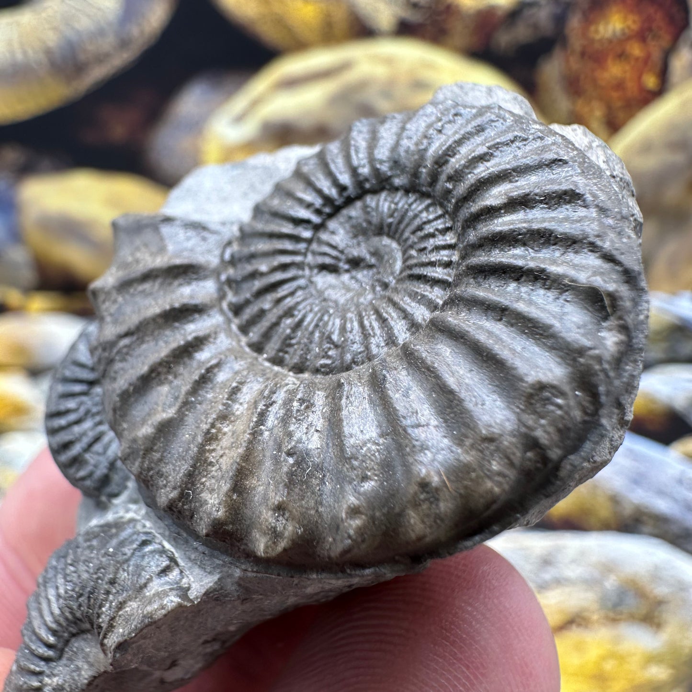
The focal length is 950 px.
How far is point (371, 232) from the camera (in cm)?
6.4
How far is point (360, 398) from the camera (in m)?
0.06
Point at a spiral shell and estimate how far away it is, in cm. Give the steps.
Location: (382, 337)
Opposite edges: (121, 441), (640, 230)
Span in the image = √((640 - 121)² + (441 - 230)²) = 560 px
Actual span ≈ 3.5 cm
Depth = focal length · actual span / span in the image = 950 · 3.5 / 560 = 5.9 cm
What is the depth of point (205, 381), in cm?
6.2
